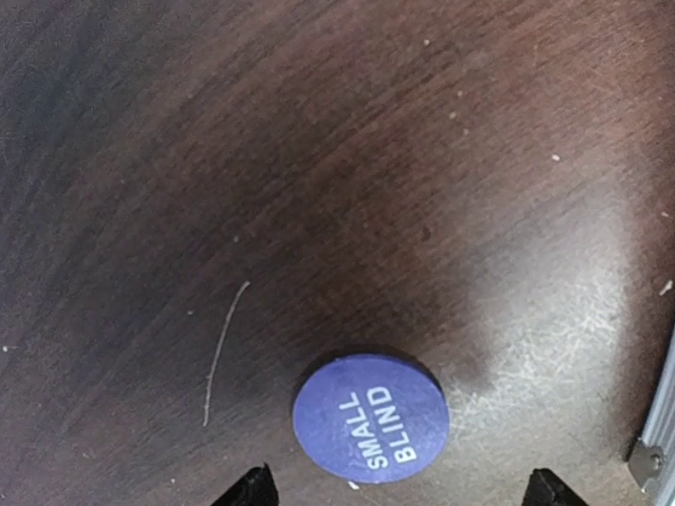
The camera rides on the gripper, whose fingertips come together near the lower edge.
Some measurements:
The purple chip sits one inch from the gripper's fingertips.
